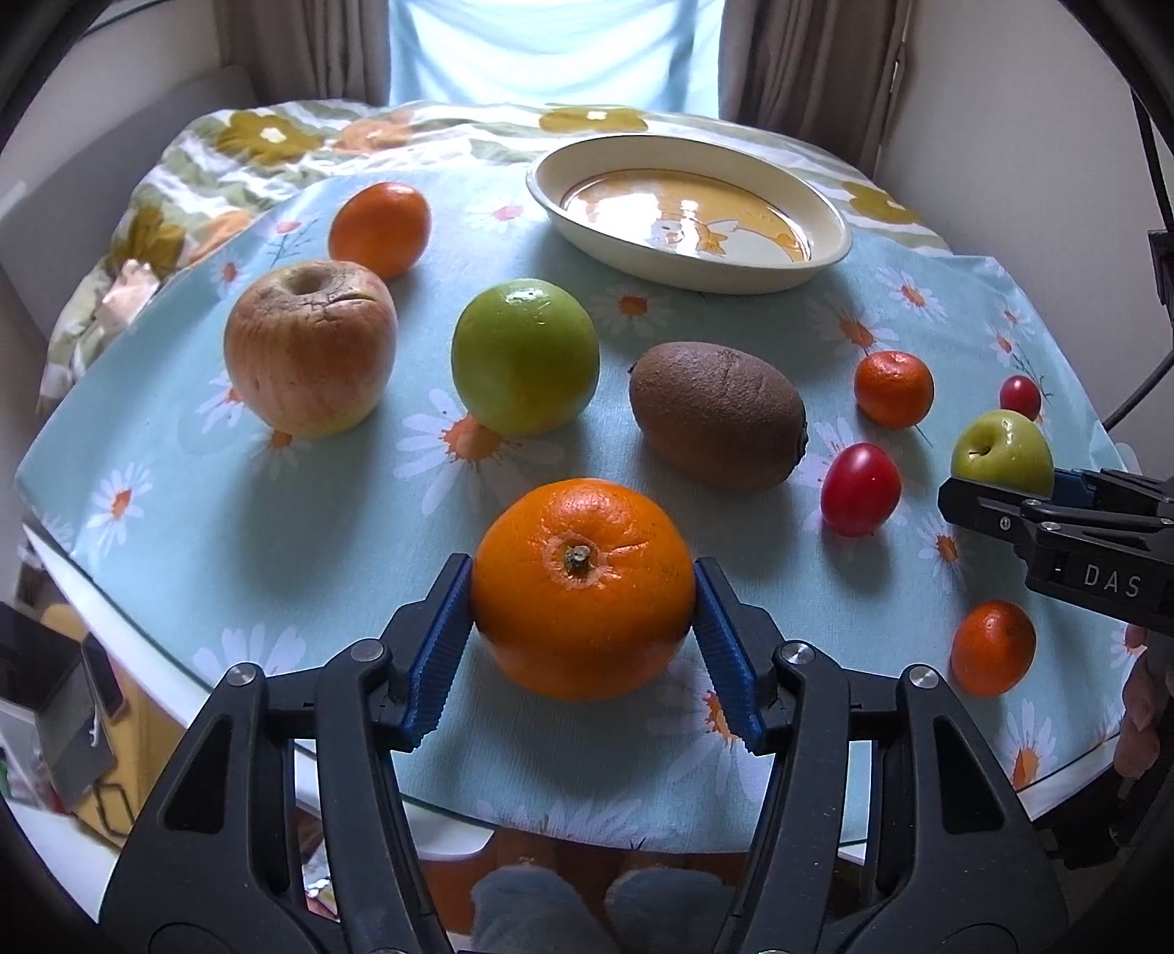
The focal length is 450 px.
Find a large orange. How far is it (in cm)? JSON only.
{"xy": [582, 587], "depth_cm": 9.2}
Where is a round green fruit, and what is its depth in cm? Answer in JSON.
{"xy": [525, 357], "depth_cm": 13.5}
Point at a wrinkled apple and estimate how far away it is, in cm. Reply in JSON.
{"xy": [308, 348], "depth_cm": 12.1}
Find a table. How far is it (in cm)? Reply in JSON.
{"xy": [219, 514], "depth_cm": 14.1}
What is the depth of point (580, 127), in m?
0.847
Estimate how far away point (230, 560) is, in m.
0.131
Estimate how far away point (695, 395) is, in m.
0.139
